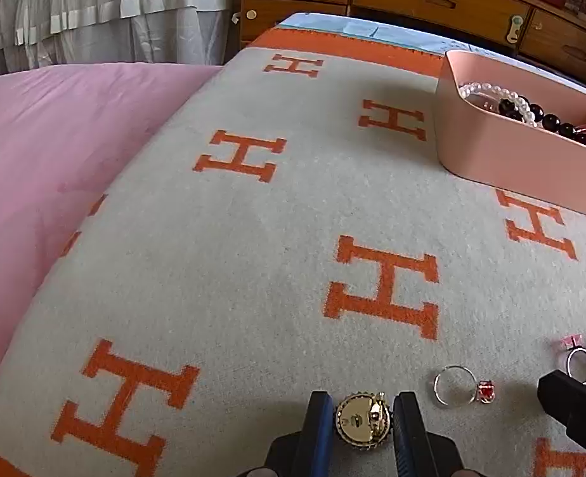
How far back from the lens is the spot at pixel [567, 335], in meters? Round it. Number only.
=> 0.14
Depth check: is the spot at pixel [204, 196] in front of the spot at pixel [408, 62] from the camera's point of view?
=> yep
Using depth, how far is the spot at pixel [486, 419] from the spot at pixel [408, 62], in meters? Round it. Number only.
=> 0.34
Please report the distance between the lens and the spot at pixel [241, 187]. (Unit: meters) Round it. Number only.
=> 0.20
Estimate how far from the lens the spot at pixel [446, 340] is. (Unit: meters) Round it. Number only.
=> 0.14
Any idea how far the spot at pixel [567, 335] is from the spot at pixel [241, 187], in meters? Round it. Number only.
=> 0.18
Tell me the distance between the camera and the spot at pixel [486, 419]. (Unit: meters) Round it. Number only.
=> 0.12
